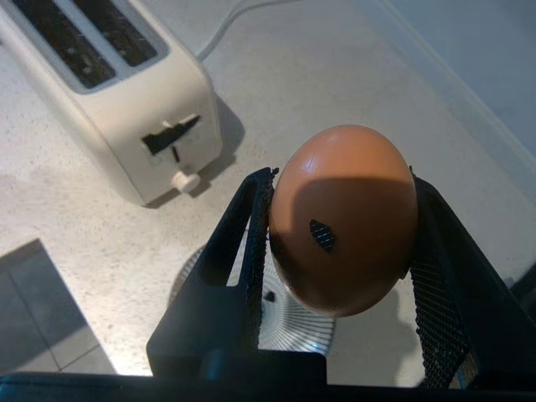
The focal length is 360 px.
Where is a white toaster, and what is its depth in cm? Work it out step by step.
Location: (111, 95)
Endpoints: (55, 115), (163, 26)
Span in pixels = sqrt((163 - 55)^2 + (115 - 26)^2) = 140 px
Actual span: about 12.3 cm
Depth = focal length * actual span / span in pixels = 360 * 12.3 / 140 = 31.6 cm
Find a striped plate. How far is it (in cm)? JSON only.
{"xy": [280, 324], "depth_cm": 41.0}
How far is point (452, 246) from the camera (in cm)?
9.0
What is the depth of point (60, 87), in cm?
30.0
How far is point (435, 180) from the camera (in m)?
0.518
